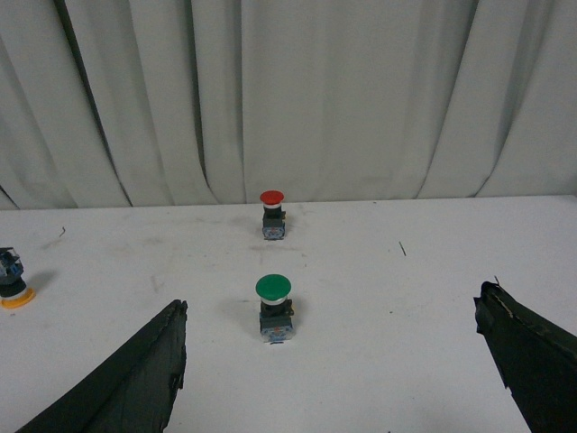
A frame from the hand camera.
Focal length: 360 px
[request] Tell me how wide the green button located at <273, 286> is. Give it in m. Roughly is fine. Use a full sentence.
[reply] For the green button located at <273, 286>, the width is 0.04 m.
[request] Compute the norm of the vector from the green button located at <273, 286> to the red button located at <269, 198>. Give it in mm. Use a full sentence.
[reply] Measured in 3D, the distance from the green button located at <273, 286> to the red button located at <269, 198> is 188 mm.
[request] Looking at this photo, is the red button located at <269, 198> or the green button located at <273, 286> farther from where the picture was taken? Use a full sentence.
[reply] As for the red button located at <269, 198> and the green button located at <273, 286>, the farther away is the red button.
